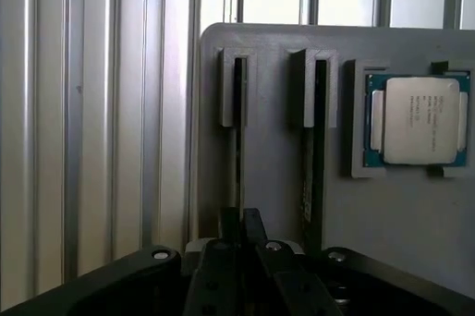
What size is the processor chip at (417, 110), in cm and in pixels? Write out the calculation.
Actual span: about 4.2 cm
Edges: (416, 165), (418, 77)
Span in the image = sqrt((418 - 416)^2 + (165 - 77)^2) = 88 px
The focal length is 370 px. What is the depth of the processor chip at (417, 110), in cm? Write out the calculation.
Distance = focal length * actual span / span in the image = 370 * 4.2 / 88 = 17.7 cm
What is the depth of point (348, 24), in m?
0.19
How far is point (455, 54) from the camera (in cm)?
18.7
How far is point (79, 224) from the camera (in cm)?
18.6
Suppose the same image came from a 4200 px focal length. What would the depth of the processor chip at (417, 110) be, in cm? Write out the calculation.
Distance = focal length * actual span / span in the image = 4200 * 4.2 / 88 = 200.5 cm
